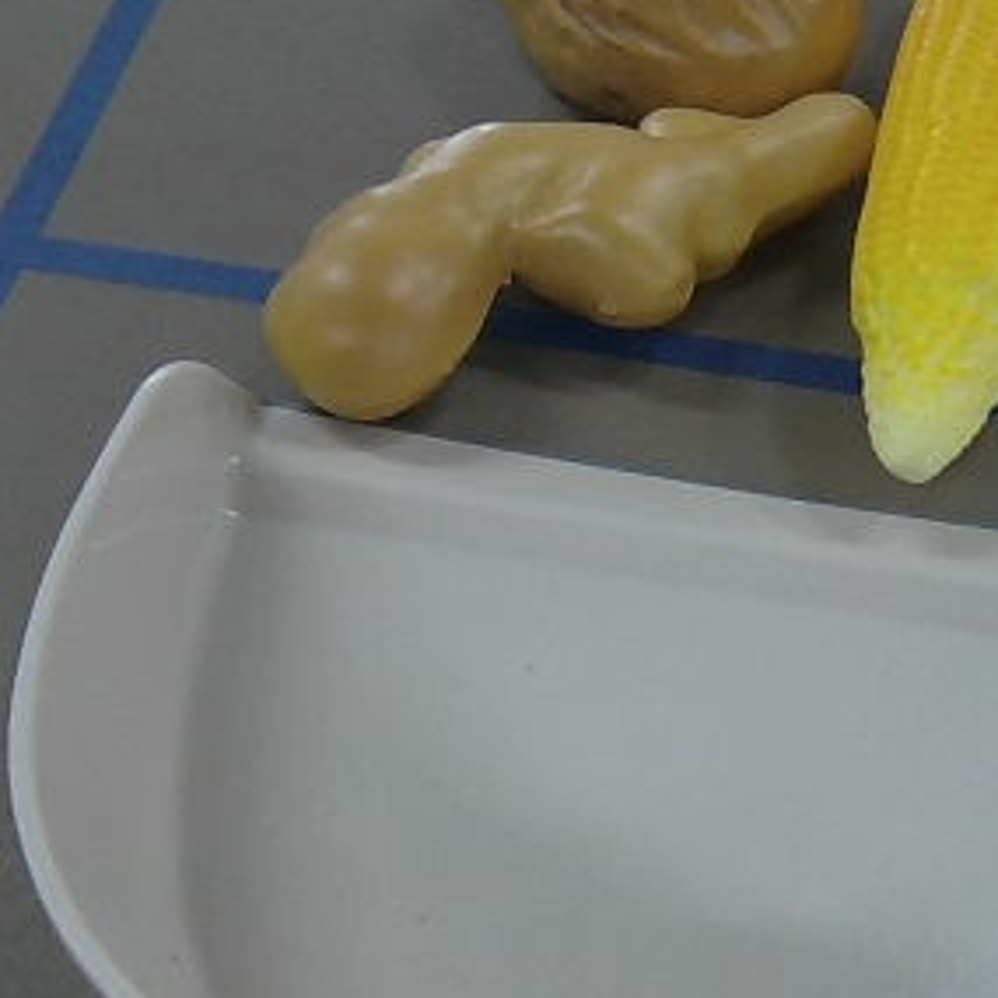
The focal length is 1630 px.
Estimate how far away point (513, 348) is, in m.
0.325
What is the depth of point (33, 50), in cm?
36.7
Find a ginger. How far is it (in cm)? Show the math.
Pixel: (597, 215)
Edges: (535, 125), (602, 320)
Size in the image = √((602 - 535)² + (320 - 125)²) = 206 px
Real size ≈ 4.1 cm
Depth = focal length · real size / size in the image = 1630 · 4.1 / 206 = 32.4 cm
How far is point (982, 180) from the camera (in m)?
0.295
